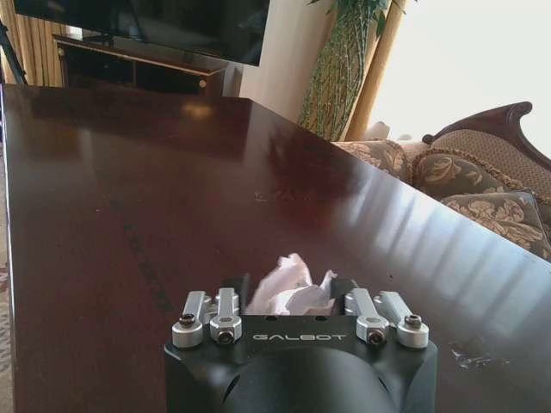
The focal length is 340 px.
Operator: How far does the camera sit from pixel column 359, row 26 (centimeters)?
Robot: It's 177.4 centimeters away.
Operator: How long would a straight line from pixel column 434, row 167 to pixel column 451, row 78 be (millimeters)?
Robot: Somewhere around 1061 millimeters.
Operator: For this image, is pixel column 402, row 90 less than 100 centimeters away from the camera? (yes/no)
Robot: No.
